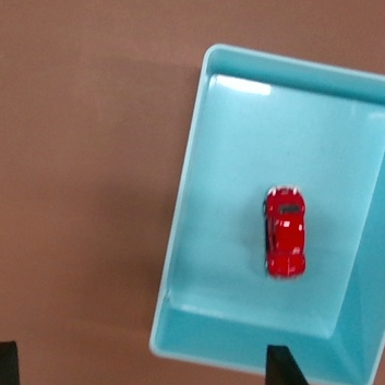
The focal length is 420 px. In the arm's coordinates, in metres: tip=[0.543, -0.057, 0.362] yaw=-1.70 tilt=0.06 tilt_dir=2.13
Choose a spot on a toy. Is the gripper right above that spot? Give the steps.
Toy: pixel (286, 229)
Where the gripper would land: (173, 221)
Offset right in the picture ~ 0.123 m
Offset up in the picture ~ -0.019 m
Picture right, in the arm's axes = (cos(yaw), sin(yaw)) = (cos(-1.70), sin(-1.70)) = (-0.129, -0.992)
Picture up, in the arm's axes = (-sin(yaw), cos(yaw)) = (0.992, -0.129)
Move = offset right * picture right + offset up * picture up = 0.123 * (-0.129, -0.992) + (-0.019) * (0.992, -0.129) = (-0.035, -0.120) m
Target = tip + move = (0.543, -0.057) + (-0.035, -0.120) = (0.508, -0.177) m
Length of the move = sqrt((-0.035)**2 + (-0.120)**2) = 0.125 m
Lined up (within 0.02 m)? 0.125 >= 0.02, so no
